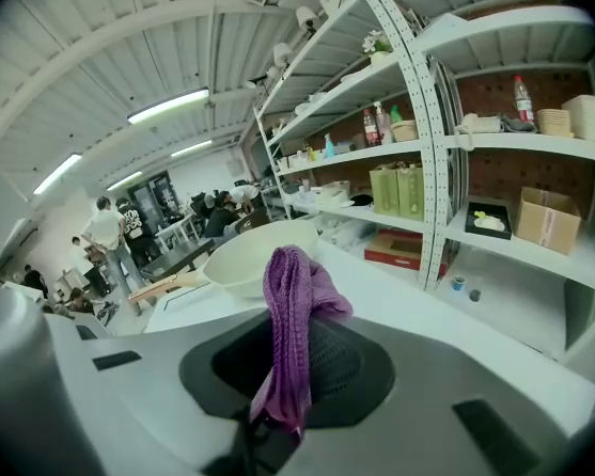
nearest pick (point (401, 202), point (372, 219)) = point (401, 202)
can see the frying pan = 1
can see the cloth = 1
